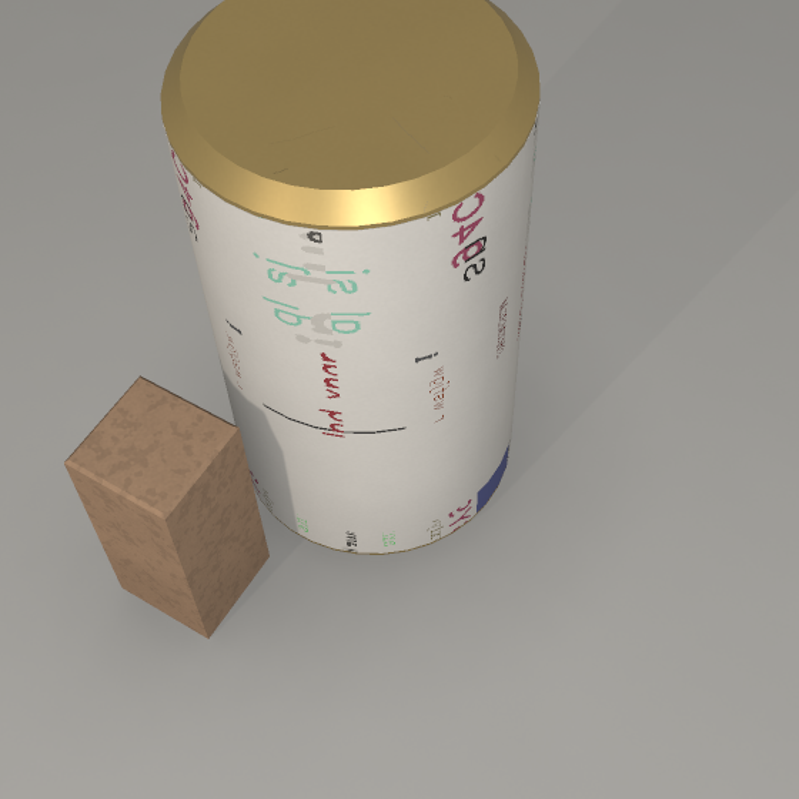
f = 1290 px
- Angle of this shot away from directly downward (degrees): 34°
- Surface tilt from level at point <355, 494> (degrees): 90°
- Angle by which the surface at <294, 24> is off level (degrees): 0°
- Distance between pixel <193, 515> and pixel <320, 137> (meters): 0.08 metres
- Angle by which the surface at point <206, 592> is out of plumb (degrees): 0°
